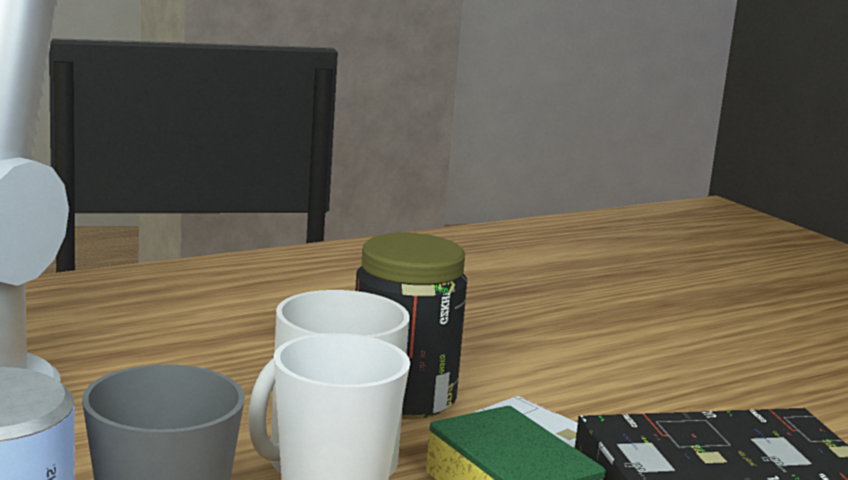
1. Check whether the distance from the camera to the jar at pixel column 430, row 306 exceeds 300 mm. Yes or no?
Yes.
2. I want to know how far the spot at pixel column 585, row 165 is from the jar at pixel column 430, row 306. Report lengths in millimetres.
3346
3. Let me check the distance from the spot at pixel column 223, row 234 to the spot at pixel column 778, row 411. Report lengths in millimetres.
2303
4. I want to know how far the spot at pixel column 409, row 381 is from the camera. Report lengths in millimetres.
830
5. Say the depth of the spot at pixel column 217, row 9. Report lengths in millimetres.
2835
